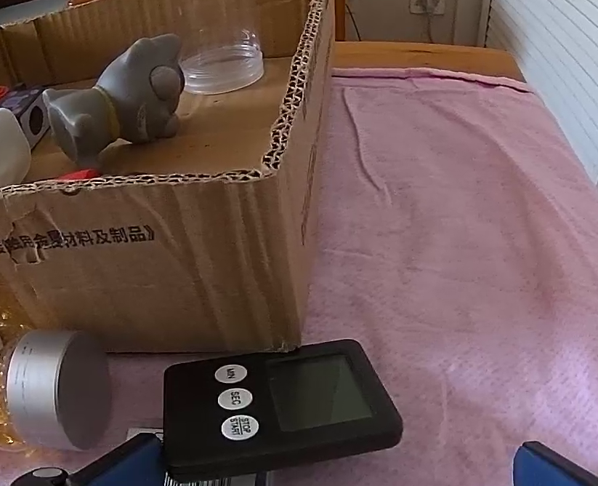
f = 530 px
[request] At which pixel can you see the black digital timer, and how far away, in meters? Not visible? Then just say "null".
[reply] (280,404), 0.15 m
